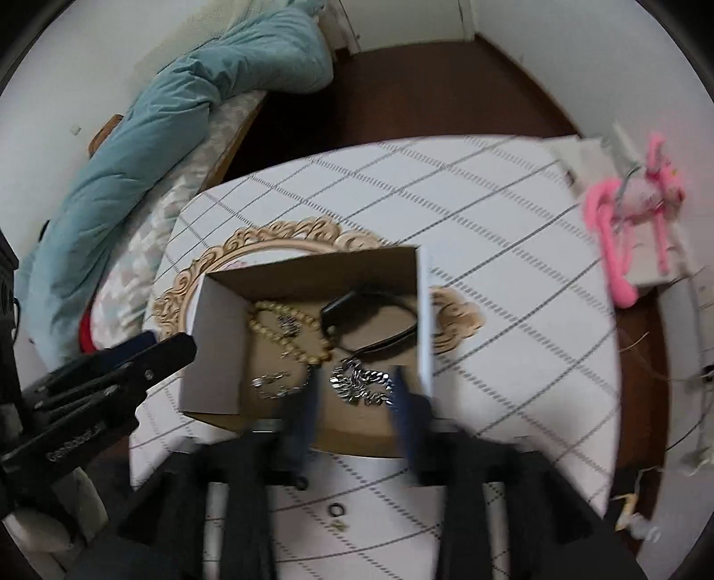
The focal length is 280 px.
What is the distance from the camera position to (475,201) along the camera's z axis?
0.768 ft

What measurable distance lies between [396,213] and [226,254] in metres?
0.21

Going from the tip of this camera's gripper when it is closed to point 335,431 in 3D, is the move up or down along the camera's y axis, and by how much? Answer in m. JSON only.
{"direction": "down", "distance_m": 0.064}

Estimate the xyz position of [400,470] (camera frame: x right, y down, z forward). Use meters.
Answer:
(0.034, 0.126, 0.178)

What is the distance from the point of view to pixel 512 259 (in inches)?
8.10

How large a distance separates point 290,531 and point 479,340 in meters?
0.23

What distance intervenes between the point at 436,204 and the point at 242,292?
0.20 m

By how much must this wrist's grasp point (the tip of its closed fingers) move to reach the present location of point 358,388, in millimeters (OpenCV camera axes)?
(1, 30, 78)

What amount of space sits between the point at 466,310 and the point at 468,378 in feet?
0.18

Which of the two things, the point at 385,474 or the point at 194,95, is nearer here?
the point at 385,474

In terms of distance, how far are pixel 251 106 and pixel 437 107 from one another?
781 mm

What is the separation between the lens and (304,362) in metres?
0.22

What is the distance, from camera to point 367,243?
0.25m

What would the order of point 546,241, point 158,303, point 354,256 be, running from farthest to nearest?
point 158,303, point 546,241, point 354,256

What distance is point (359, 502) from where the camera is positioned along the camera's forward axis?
6.95 inches

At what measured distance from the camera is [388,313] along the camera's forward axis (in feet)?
0.72

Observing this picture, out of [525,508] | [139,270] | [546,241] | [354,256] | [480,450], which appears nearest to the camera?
[525,508]

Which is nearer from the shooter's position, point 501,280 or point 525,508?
point 525,508

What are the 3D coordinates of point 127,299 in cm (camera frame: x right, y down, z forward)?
(-37.8, -0.6, 34.3)

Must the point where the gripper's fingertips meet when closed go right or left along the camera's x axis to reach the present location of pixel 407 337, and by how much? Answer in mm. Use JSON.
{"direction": "right", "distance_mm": 39}

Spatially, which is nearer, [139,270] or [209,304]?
[209,304]

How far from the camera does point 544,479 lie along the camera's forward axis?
5.1 centimetres

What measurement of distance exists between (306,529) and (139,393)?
183mm

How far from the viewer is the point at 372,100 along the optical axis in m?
1.06

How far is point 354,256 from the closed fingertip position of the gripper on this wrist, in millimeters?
80

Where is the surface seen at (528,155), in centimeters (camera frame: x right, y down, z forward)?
(19.7, -16.8, 23.3)

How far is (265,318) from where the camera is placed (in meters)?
0.25
